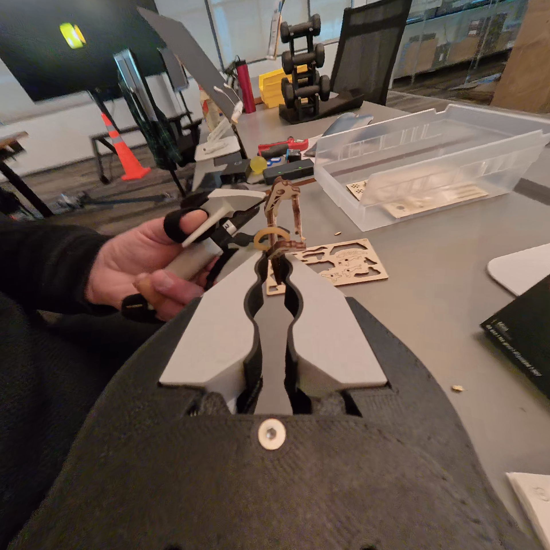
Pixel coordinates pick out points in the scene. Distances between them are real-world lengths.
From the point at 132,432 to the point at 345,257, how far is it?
0.333 m

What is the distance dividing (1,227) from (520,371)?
52.1 cm

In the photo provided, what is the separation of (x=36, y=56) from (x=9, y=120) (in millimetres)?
1936

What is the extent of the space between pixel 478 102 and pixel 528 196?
3545 mm

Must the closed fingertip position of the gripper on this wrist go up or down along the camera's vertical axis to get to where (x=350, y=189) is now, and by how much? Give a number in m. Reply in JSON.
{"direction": "up", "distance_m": 0.162}

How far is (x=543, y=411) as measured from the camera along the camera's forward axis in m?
0.185

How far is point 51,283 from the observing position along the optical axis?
23.3 centimetres

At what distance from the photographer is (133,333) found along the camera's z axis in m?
0.316

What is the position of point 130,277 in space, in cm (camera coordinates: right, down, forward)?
(-14.5, 0.3, 23.1)

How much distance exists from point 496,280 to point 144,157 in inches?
184.51

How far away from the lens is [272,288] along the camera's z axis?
13.16 inches

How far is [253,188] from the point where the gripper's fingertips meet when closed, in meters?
0.477

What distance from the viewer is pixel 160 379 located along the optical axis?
6.4 centimetres

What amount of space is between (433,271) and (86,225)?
299.0cm

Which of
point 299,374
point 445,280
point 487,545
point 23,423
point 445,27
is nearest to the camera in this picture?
point 487,545

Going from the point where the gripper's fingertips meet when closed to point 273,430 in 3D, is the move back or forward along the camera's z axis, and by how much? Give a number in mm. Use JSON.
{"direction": "back", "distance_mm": 101}

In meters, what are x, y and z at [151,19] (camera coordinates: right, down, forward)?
(-0.304, -0.627, 0.566)

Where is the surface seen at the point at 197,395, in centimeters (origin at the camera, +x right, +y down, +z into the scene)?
(-2.0, 3.2, 6.1)

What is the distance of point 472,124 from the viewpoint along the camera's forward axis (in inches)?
16.93

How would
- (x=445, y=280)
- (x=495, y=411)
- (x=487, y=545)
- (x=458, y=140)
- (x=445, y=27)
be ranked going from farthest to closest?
(x=445, y=27) → (x=458, y=140) → (x=445, y=280) → (x=495, y=411) → (x=487, y=545)

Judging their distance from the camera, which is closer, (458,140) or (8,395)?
(8,395)

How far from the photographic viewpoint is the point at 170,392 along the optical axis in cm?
6.1

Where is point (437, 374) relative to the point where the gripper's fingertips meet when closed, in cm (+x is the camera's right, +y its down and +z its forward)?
(15.3, 10.9, 6.6)

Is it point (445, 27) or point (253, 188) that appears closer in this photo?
point (253, 188)

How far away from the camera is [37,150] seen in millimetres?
3750

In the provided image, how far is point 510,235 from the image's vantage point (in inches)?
12.81

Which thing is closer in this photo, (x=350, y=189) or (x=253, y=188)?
(x=350, y=189)
